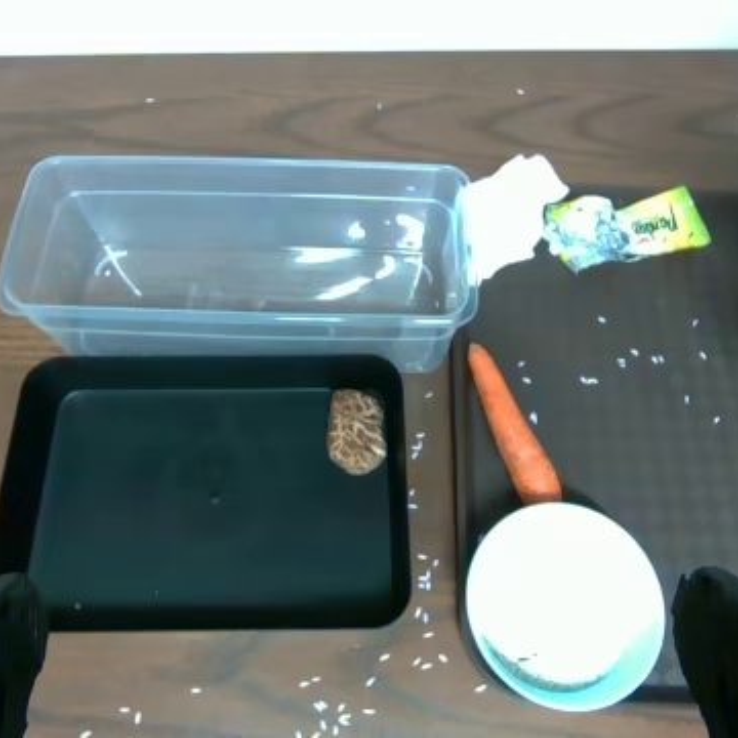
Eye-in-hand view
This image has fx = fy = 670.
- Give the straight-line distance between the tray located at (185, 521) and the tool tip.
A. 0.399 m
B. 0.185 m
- A.
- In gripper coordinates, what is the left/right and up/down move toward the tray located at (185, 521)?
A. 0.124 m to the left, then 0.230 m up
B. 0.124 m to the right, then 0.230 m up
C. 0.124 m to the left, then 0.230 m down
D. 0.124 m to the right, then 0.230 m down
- C.
